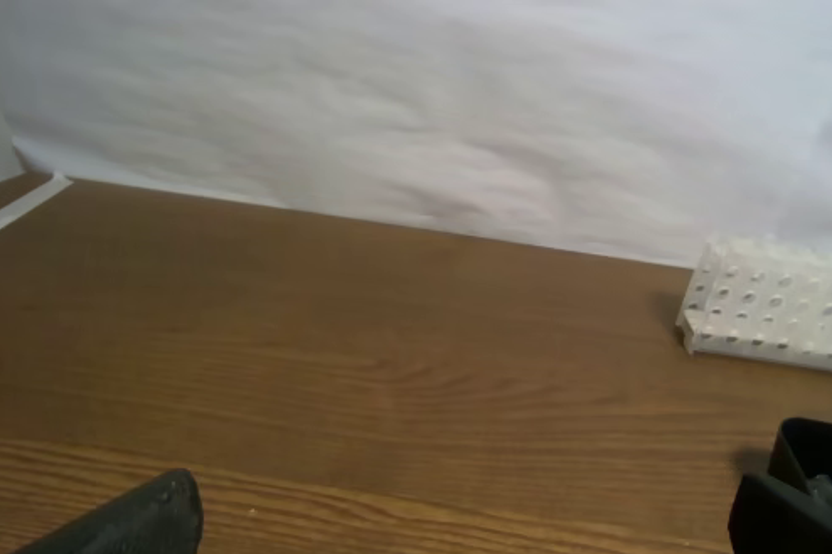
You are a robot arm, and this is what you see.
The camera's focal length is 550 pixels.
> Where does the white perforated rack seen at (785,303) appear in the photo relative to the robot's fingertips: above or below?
above
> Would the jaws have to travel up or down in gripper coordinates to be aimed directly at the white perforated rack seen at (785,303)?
down
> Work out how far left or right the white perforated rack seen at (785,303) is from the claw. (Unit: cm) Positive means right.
24.7
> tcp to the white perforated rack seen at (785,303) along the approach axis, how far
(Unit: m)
0.349
